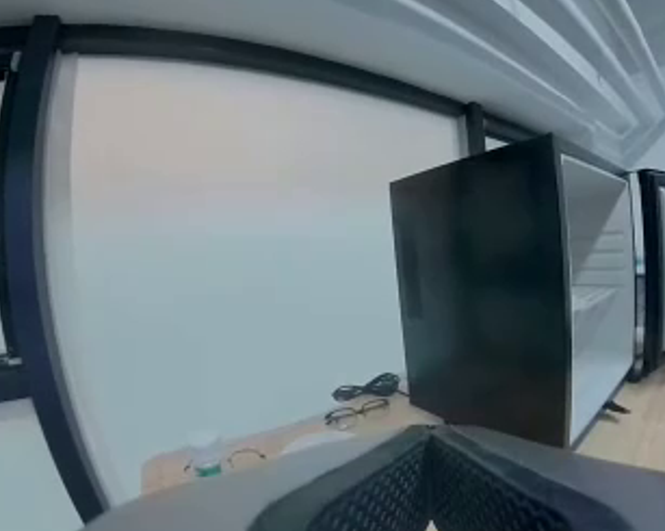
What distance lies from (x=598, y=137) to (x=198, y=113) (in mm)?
2594

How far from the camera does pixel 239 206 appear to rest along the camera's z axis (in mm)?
995

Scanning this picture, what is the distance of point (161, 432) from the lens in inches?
34.14

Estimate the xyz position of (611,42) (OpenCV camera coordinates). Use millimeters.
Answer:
(1318, -1165, 1059)

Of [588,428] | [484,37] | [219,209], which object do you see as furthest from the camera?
[484,37]

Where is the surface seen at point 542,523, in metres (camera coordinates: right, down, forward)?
(0.043, 0.059, 0.051)

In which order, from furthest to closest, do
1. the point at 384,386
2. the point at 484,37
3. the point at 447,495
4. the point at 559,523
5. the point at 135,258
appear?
1. the point at 484,37
2. the point at 135,258
3. the point at 384,386
4. the point at 447,495
5. the point at 559,523

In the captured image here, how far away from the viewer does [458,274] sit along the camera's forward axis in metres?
0.492

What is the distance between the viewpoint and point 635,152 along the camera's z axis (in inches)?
78.32

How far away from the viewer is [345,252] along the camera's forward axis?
3.764 ft

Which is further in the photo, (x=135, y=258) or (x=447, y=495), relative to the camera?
(x=135, y=258)

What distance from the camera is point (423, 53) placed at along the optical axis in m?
1.028

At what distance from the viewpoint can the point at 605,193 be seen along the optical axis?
1.797 ft

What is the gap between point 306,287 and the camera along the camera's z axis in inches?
42.48

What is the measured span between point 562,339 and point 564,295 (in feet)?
0.192

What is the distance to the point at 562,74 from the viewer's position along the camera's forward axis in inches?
53.93

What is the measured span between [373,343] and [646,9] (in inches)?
142.58

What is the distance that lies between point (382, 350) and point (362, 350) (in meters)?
0.088

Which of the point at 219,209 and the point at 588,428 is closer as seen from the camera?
the point at 588,428

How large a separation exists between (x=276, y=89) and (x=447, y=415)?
1.075 metres

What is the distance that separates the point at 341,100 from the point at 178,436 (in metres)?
1.217

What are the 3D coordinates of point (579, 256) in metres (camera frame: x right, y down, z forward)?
(0.568, -0.022, 0.620)

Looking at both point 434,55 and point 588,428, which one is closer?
point 588,428
